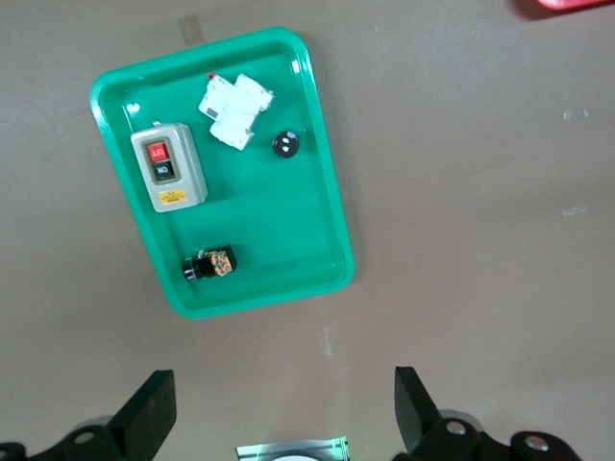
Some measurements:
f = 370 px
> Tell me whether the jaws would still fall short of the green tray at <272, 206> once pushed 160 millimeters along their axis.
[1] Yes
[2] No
1
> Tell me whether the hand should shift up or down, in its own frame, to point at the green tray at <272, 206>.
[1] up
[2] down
1
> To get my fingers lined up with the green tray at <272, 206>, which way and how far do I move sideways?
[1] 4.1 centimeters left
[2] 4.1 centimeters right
1
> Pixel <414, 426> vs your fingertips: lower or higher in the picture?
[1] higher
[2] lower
2
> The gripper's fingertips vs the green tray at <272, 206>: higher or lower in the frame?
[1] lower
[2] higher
1
